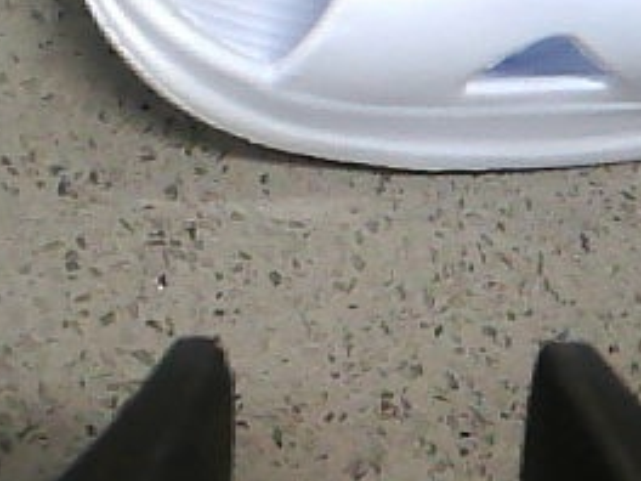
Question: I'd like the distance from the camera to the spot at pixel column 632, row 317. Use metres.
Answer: 0.250m

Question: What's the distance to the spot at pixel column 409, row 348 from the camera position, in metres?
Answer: 0.231m

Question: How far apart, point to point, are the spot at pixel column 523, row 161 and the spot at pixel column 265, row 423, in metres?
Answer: 0.077m

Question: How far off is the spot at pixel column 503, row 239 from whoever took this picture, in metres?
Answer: 0.248m

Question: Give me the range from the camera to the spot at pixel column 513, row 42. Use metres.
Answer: 0.218m

